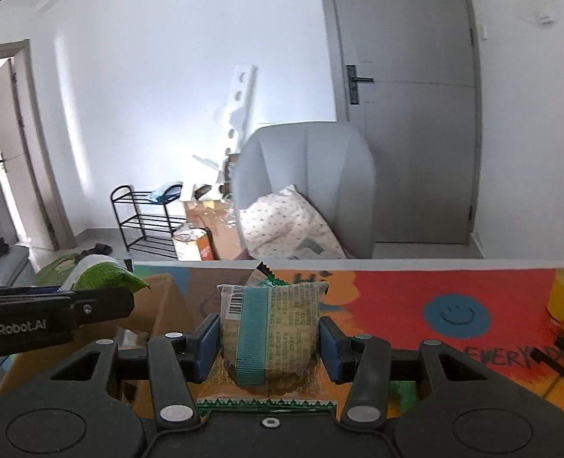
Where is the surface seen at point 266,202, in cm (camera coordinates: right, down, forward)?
(-4.7, -8.0, 95.8)

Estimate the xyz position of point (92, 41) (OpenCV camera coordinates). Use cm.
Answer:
(-145.0, -148.9, 184.0)

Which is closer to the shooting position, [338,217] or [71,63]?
[338,217]

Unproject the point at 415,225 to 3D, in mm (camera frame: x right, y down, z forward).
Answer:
(852, -29, 1913)

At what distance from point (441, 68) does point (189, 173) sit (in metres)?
1.60

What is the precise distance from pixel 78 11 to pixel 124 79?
0.88m

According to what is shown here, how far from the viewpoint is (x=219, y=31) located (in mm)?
1669

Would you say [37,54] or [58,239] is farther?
[58,239]

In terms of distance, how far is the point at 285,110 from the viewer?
5.918 feet

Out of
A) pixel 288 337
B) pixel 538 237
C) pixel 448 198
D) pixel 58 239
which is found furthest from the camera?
pixel 58 239

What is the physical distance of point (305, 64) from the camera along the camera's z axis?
5.453 feet

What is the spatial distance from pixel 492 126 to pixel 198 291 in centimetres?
166.9

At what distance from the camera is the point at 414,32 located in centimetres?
141.9

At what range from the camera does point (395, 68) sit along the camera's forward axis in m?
1.55

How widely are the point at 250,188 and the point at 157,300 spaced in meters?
0.72

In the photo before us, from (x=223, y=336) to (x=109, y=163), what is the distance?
2.61m

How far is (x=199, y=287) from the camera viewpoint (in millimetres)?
492

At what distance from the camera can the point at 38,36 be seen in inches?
70.01

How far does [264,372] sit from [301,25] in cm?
190.1

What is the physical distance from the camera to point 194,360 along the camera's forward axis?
0.09 m

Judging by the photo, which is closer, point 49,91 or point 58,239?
point 49,91

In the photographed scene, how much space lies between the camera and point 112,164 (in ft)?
7.44

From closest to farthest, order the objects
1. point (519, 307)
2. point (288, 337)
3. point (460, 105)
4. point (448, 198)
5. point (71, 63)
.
point (288, 337), point (519, 307), point (460, 105), point (448, 198), point (71, 63)
